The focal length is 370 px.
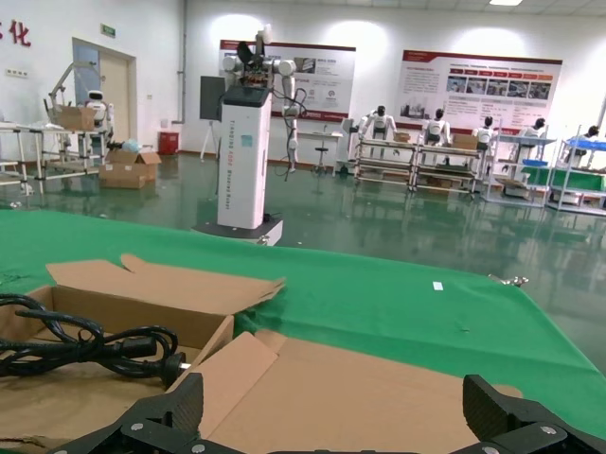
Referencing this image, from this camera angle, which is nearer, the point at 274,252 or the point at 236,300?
the point at 236,300

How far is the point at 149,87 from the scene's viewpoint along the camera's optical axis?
20.992 feet

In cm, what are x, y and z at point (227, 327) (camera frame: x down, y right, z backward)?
(11.1, -8.7, -41.9)

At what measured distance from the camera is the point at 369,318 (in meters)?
0.560

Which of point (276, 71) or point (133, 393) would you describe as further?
point (276, 71)

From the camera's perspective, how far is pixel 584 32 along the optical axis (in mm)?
5831

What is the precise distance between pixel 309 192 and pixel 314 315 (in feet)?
15.152

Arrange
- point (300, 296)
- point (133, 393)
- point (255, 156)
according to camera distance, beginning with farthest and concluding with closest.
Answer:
point (255, 156) → point (300, 296) → point (133, 393)

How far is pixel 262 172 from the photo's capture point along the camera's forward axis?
2.637 meters

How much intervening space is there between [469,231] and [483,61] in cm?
370.6

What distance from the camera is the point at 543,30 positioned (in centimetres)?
591.8

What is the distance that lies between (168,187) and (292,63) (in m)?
3.075

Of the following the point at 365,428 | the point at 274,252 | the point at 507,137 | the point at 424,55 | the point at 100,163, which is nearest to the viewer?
the point at 365,428

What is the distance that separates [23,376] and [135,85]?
6.796 meters

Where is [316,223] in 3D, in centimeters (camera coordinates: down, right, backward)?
(-5.7, 12.1, -385.4)

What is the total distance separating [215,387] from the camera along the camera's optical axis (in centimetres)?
32.8

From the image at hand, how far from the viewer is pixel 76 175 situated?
4.941 metres

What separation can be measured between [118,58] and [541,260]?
6415 millimetres

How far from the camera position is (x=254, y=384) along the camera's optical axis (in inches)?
14.48

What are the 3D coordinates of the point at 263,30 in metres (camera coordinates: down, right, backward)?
(-1.424, -0.296, -2.640)

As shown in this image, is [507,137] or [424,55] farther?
[424,55]

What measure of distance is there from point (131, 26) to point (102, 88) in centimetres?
118.1

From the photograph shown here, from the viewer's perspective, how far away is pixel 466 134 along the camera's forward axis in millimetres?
6456
